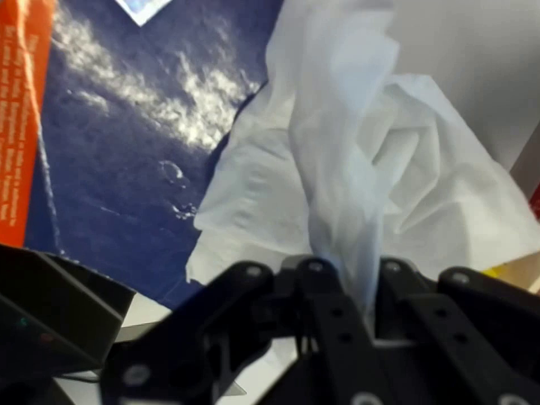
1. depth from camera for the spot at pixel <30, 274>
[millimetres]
257mm
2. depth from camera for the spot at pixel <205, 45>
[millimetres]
154mm
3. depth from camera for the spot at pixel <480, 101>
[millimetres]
214mm
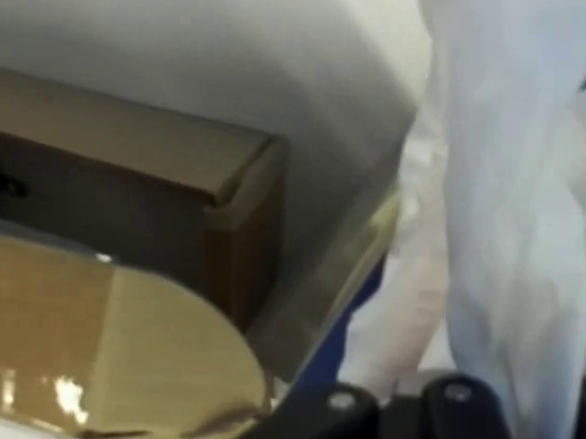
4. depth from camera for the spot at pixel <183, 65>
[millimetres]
248mm
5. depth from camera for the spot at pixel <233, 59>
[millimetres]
241mm
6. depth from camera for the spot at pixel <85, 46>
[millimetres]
257mm
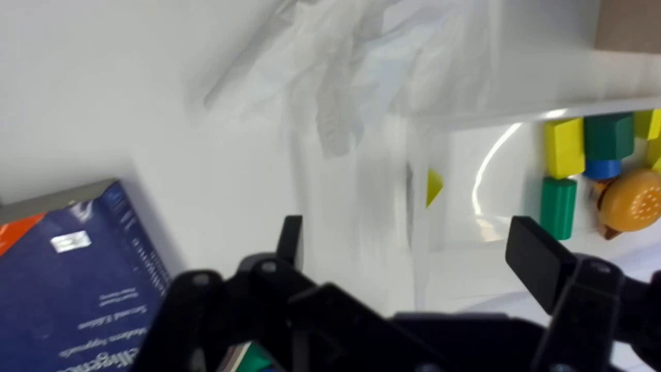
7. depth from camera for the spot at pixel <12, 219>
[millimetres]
302mm
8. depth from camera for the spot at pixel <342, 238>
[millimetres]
407mm
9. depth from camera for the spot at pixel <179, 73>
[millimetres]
324mm
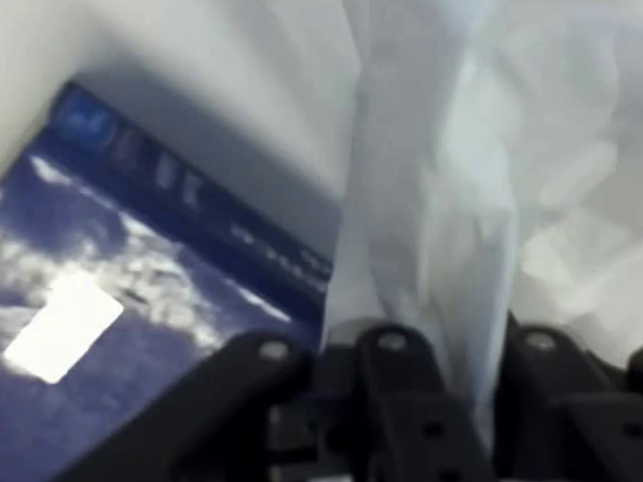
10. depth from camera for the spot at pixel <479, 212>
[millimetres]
137mm
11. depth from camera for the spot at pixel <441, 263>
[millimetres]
139mm
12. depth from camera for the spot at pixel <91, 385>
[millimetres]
185mm
